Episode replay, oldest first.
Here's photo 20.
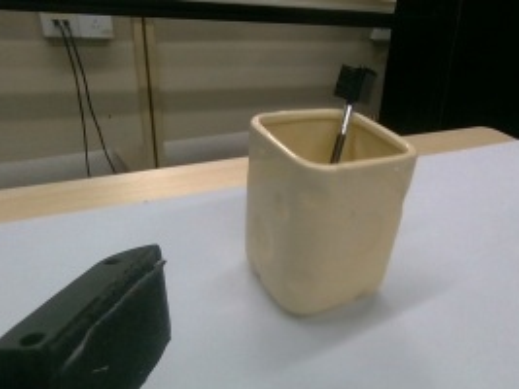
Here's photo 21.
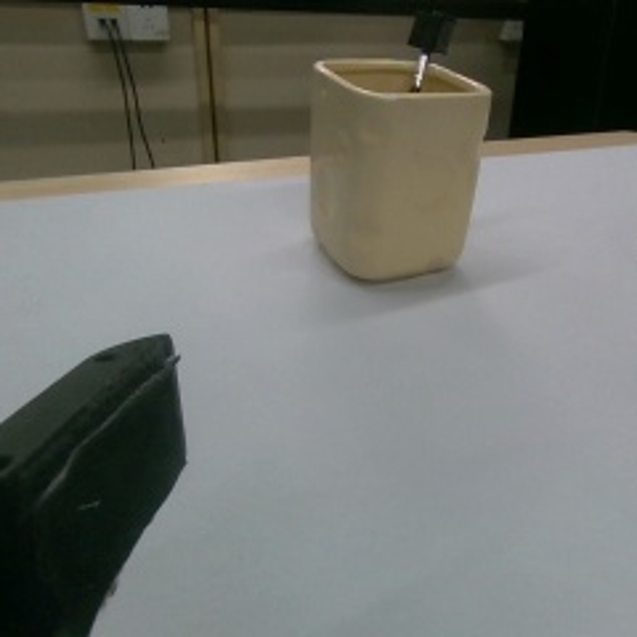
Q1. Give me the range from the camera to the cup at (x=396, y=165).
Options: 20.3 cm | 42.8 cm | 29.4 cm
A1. 29.4 cm

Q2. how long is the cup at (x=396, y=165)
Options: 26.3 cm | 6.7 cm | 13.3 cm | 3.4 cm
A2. 13.3 cm

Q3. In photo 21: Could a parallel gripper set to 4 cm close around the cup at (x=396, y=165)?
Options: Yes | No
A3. No

